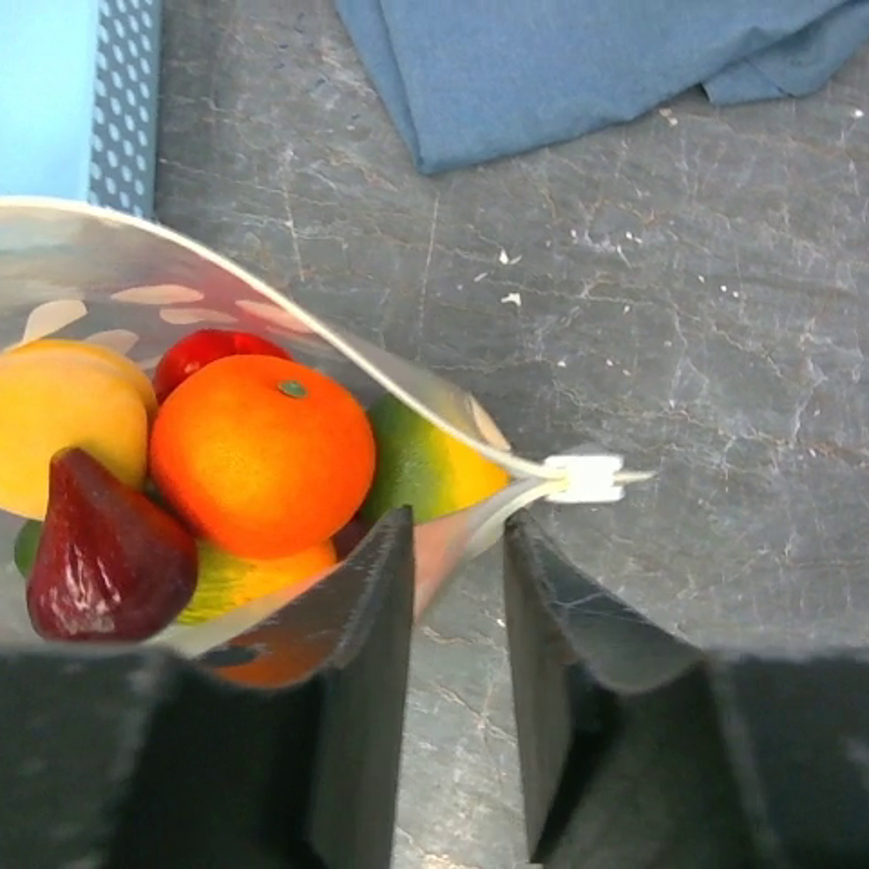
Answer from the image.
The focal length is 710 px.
Operator: If this photo were flipped left to right, which half would the part of the fruit-filled zip-top bag seen at x=138, y=448 appear in, left or right?
Robot: Right
Operator: Which way should the gripper drift, left or right, to bump into the fruit-filled zip-top bag seen at x=138, y=448?
Robot: Left
